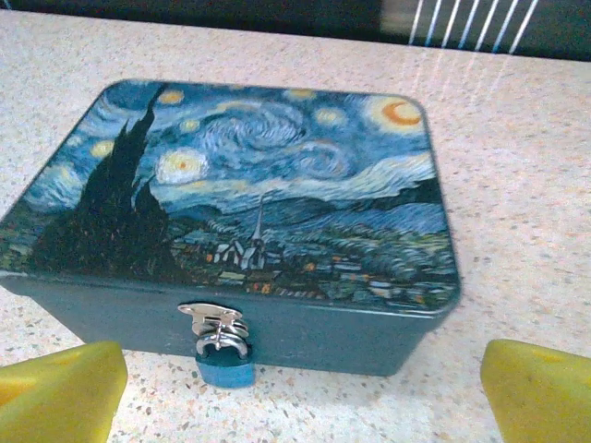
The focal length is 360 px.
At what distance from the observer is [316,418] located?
164mm

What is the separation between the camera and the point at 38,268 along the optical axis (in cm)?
12.7

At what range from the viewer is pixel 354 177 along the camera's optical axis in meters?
0.157

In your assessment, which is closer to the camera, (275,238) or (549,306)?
(275,238)

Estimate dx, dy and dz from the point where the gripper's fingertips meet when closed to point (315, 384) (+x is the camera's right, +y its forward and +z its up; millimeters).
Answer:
(8, 80, -42)

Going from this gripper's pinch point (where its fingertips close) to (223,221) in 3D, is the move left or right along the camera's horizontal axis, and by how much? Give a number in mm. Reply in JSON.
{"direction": "left", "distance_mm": 30}

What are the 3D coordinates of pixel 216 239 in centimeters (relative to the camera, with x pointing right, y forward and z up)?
(-3.0, 13.5, -0.5)

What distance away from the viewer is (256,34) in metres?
0.411

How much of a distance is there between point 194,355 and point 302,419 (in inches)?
2.38

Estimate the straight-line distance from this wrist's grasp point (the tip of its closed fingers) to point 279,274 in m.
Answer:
0.039

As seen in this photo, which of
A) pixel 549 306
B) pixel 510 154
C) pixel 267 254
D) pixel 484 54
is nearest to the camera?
pixel 267 254

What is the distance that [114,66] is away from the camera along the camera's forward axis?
1.182 feet

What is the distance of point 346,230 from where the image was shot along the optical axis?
0.139 meters

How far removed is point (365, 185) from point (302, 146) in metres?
0.036

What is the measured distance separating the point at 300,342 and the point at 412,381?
0.066 metres

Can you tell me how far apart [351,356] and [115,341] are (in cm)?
11.2

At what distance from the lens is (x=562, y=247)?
8.94 inches

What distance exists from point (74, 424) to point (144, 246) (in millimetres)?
67

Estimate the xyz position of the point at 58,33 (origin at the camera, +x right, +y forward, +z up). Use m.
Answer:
(-0.270, 0.406, 0.218)

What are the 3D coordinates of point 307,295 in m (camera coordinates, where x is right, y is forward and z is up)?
(0.003, 0.122, -0.024)

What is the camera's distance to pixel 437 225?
141mm

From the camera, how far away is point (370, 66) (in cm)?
36.8

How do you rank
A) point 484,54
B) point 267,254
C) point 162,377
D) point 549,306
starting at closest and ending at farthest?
point 267,254
point 162,377
point 549,306
point 484,54

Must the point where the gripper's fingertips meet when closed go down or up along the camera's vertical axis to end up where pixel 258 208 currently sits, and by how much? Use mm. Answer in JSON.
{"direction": "up", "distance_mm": 41}

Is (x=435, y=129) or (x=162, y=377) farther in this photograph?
(x=435, y=129)

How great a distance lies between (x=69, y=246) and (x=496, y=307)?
21.0 centimetres

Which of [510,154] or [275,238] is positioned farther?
[510,154]
